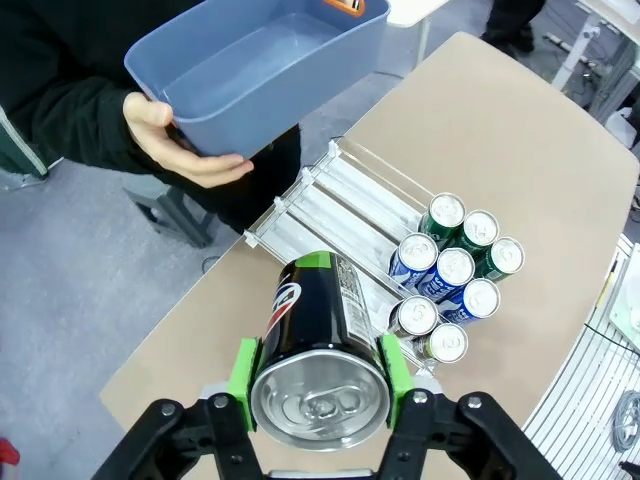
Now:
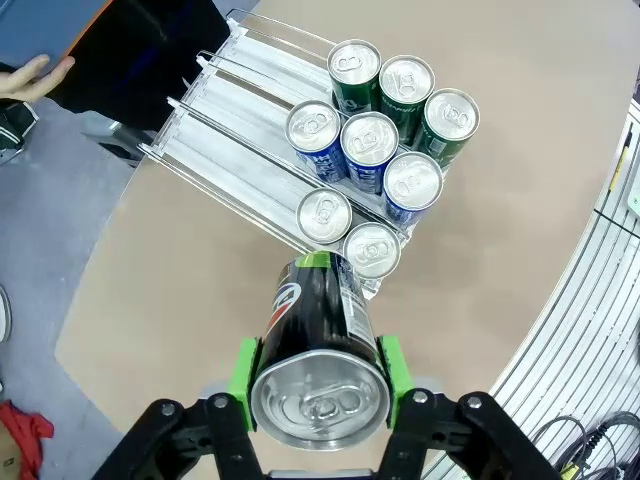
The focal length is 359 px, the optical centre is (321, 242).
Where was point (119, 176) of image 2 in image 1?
[143, 237]
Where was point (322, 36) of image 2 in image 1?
[402, 170]
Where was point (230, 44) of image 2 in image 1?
[326, 162]
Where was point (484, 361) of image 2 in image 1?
hidden
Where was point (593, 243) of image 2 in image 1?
[580, 348]
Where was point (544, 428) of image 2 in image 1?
out of view
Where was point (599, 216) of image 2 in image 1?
[586, 328]
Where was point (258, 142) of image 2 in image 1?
[346, 249]
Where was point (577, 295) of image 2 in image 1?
[565, 389]
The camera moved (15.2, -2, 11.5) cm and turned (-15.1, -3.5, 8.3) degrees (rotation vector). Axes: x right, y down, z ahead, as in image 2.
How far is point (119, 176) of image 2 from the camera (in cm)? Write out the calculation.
In image 1: (143, 237)
Lens distortion: too large to triangulate
Depth ≈ 149.7 cm
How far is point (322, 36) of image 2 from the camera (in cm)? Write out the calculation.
In image 1: (402, 170)
Lens distortion: too large to triangulate
Depth ≈ 46.1 cm
